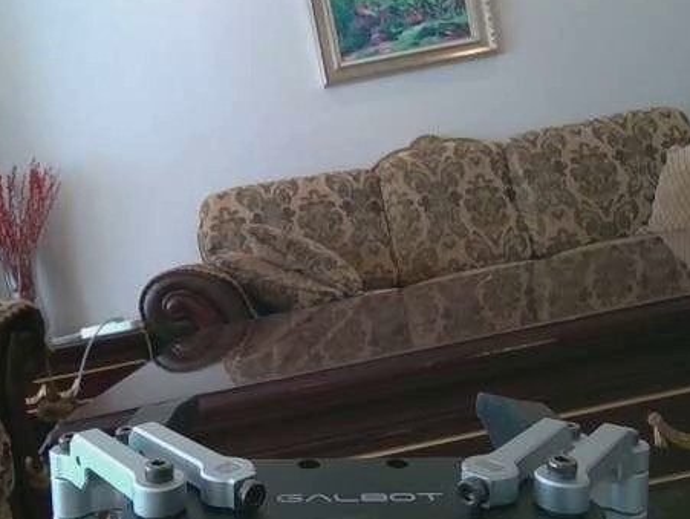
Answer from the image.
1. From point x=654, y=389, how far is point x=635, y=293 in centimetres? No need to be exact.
11 cm.
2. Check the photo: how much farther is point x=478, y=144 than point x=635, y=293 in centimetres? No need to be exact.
180 cm.
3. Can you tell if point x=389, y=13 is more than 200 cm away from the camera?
Yes.
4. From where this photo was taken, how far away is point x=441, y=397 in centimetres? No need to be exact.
63 cm.
